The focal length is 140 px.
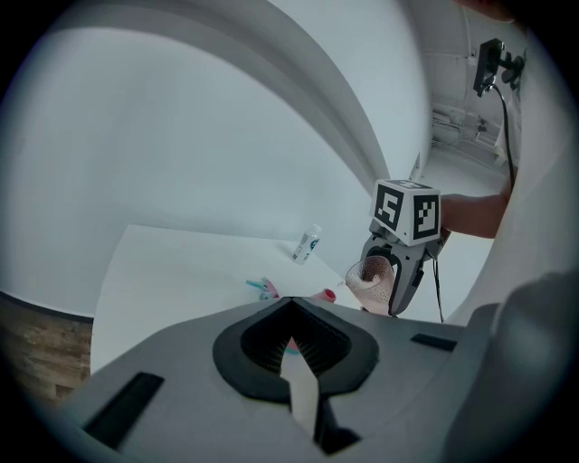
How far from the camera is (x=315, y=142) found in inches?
22.16

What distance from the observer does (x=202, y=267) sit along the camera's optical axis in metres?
0.315

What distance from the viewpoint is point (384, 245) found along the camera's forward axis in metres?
0.209

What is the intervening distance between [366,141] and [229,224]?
0.842m

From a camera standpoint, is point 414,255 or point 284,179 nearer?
point 414,255

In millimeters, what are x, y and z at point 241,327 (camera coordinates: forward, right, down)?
(64, -28, 53)

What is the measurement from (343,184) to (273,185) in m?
0.511

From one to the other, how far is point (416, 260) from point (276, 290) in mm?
330

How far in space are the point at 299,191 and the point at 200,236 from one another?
484 millimetres

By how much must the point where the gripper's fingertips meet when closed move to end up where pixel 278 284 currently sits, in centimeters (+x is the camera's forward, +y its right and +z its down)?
(29.5, -5.0, 10.7)

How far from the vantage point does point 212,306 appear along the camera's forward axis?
241 mm

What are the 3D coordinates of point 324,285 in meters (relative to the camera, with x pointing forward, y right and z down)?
(0.516, 0.129, 0.211)

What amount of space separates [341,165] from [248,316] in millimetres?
864

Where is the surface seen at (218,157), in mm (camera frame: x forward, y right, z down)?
(384, -241, -246)

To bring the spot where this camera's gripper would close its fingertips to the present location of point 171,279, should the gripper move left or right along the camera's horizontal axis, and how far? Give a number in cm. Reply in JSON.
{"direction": "left", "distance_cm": 27.2}

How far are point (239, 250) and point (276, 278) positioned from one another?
0.166 m

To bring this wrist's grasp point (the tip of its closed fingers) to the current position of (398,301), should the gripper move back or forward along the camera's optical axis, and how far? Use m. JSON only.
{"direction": "forward", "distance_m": 0.050}

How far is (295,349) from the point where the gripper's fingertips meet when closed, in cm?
22.5

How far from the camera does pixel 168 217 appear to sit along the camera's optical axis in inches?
14.70

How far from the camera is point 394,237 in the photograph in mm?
174

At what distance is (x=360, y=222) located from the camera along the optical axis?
1334 millimetres

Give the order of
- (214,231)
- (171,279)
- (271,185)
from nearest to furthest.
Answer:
(171,279) < (214,231) < (271,185)

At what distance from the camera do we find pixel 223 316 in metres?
0.075

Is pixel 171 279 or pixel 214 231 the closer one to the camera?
pixel 171 279

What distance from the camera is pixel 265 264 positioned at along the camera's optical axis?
1.534ft

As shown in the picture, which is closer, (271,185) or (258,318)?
(258,318)

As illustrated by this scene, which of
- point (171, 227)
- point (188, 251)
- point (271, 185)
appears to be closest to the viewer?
point (188, 251)
